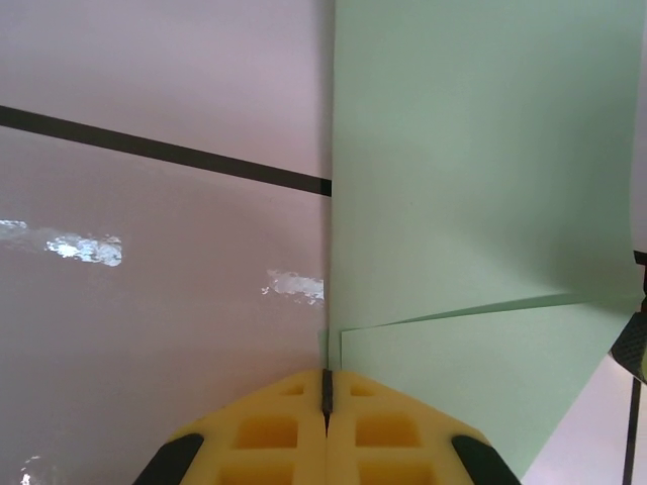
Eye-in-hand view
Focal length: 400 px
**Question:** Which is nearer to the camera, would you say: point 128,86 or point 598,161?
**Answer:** Point 128,86 is closer to the camera.

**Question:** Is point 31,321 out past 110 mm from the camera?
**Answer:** nope

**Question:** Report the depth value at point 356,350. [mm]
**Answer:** Point 356,350 sits about 96 mm away.

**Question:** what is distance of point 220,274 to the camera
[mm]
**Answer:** 89 mm or so.

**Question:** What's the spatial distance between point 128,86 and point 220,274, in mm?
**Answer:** It comes to 45 mm.

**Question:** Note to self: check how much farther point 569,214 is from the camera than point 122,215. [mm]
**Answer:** by 31 mm

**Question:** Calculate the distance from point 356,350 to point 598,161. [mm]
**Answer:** I'd say 92 mm.

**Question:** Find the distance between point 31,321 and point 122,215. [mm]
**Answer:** About 27 mm apart.

